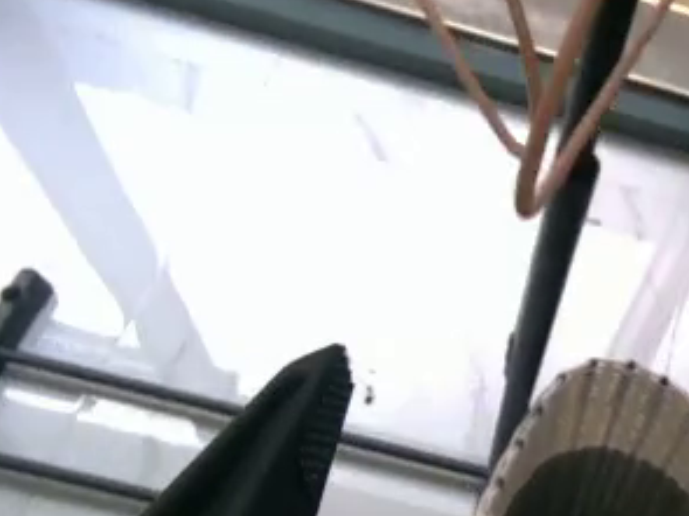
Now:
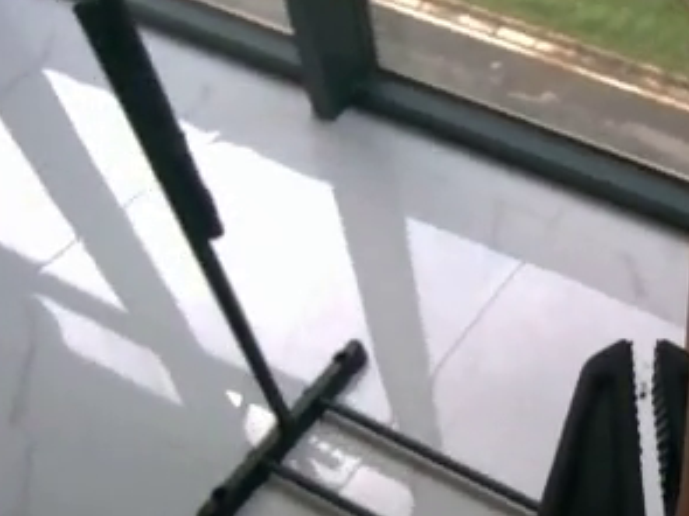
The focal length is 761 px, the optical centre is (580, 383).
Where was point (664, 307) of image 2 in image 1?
[415, 170]
